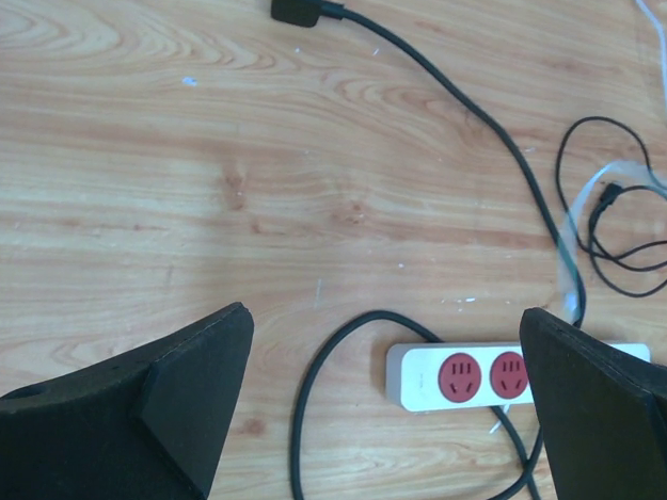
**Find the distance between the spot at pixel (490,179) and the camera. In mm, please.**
395 mm

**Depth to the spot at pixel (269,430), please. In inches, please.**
13.2 in

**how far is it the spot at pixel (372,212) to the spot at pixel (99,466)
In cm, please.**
30.4 cm

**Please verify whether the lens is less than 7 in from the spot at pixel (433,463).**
nope

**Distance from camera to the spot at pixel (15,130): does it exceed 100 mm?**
yep

